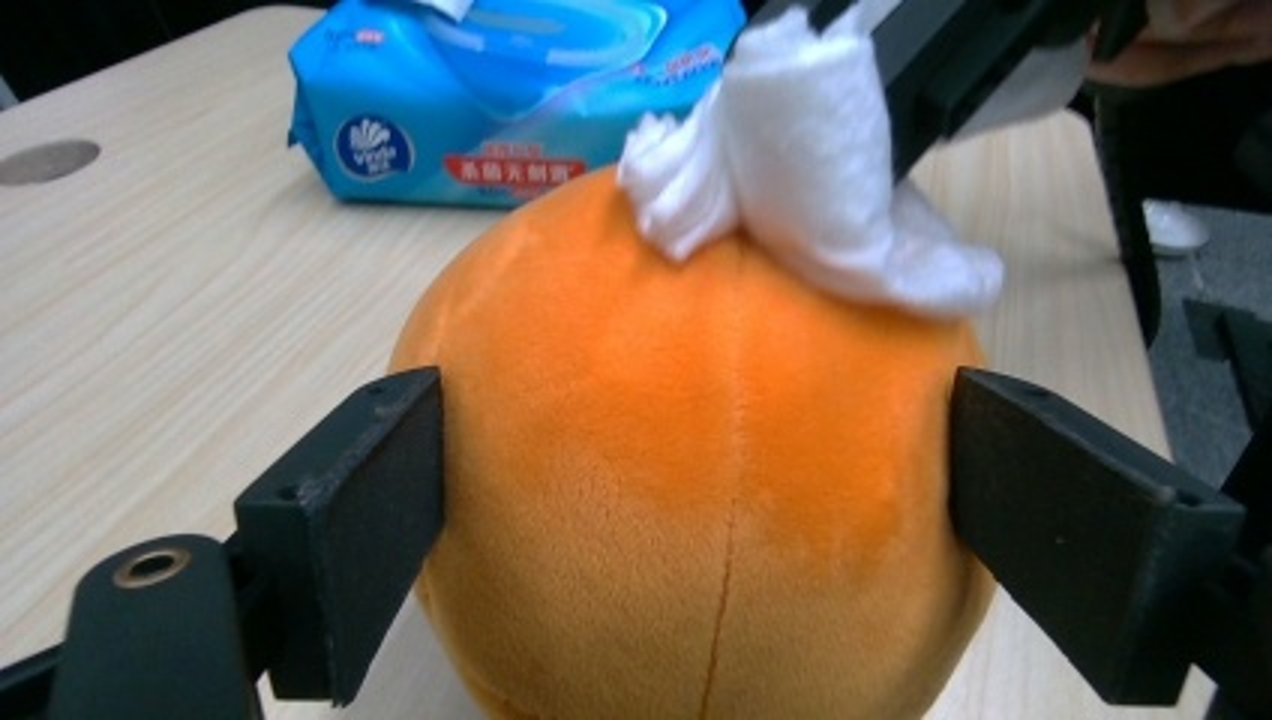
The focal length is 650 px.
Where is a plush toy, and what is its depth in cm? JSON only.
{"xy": [700, 562], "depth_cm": 7.5}
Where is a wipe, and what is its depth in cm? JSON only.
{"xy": [769, 163], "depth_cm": 8.7}
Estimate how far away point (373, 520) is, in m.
0.070
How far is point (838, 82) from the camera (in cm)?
7.9
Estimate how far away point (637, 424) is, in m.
0.079
